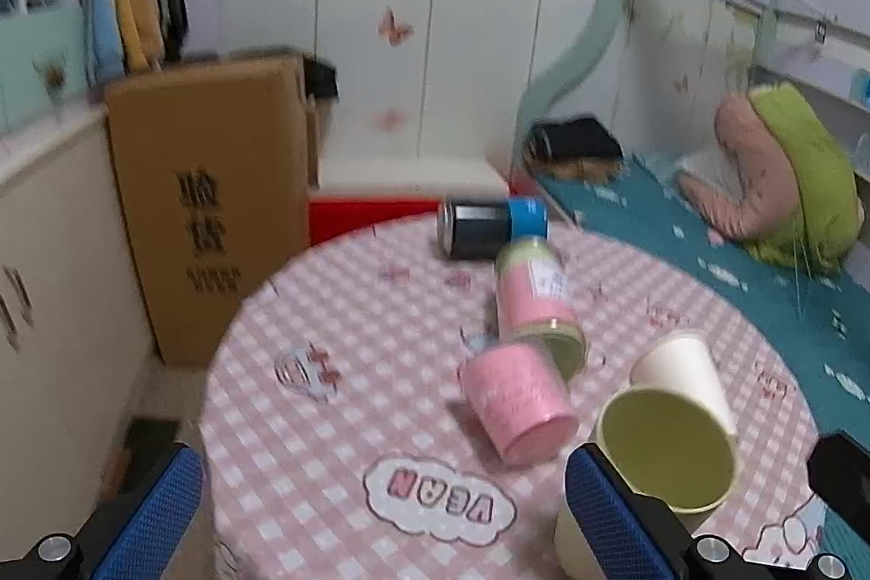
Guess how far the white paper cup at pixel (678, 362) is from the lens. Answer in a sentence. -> I'd say 30.4 cm.
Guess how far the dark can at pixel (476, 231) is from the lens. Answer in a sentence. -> I'd say 49.4 cm.
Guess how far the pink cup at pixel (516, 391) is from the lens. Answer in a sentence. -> I'd say 29.4 cm.
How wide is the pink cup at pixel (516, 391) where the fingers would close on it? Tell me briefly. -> The pink cup at pixel (516, 391): about 6.0 cm.
